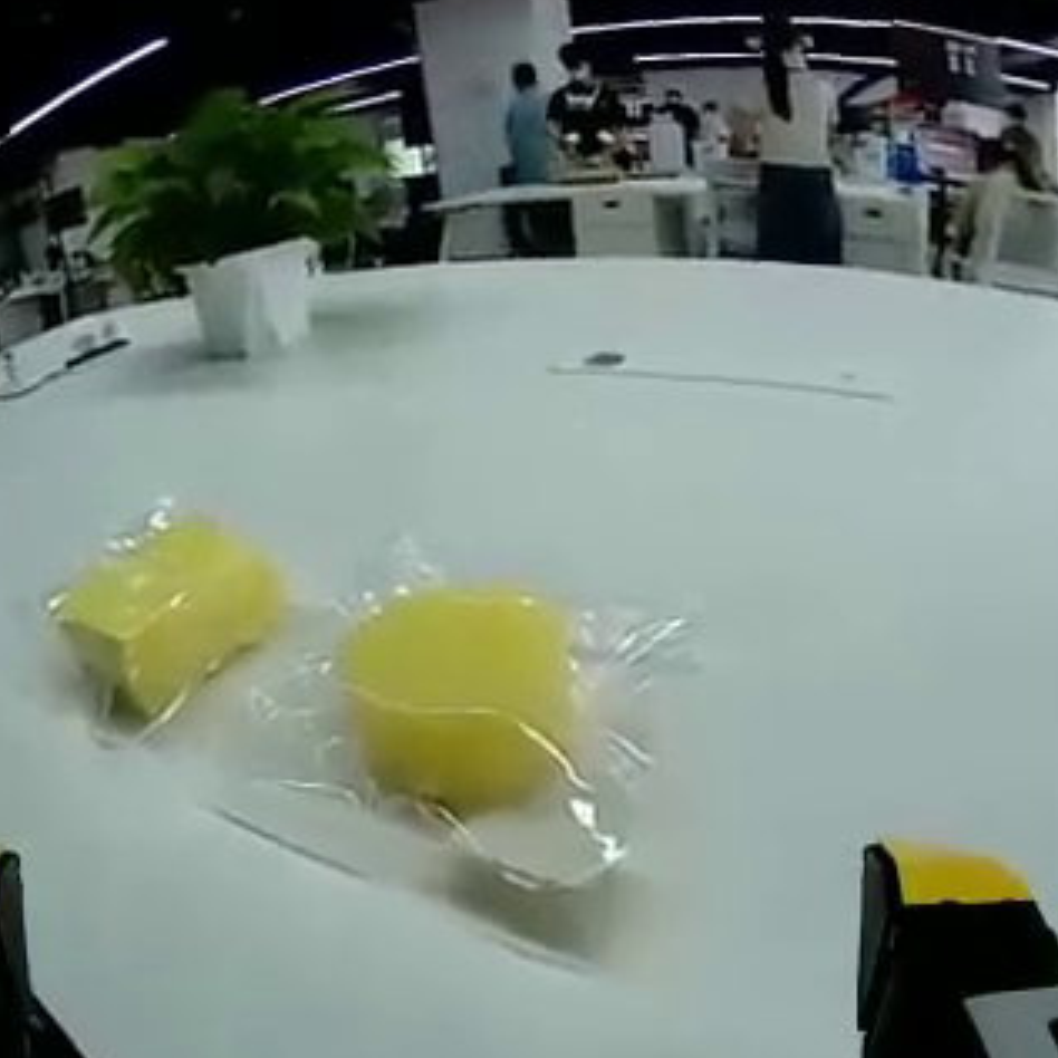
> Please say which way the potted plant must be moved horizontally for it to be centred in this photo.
Right
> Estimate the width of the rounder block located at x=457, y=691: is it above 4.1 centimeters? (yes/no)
Yes
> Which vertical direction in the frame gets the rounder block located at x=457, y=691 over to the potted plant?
Up
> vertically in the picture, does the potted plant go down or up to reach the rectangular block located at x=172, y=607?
Down
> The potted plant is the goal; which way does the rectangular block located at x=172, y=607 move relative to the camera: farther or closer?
Farther
